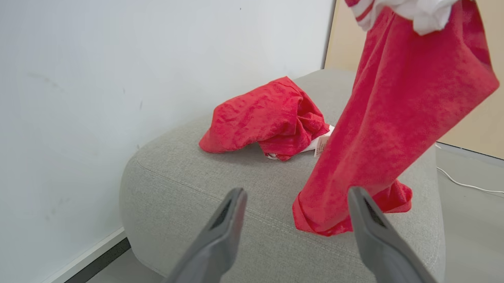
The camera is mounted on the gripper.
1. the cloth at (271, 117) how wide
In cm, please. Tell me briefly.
roughly 10.8cm
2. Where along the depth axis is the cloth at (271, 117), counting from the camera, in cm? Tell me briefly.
Estimated at 37.3cm.
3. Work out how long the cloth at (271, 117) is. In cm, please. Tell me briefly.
About 19.4cm.
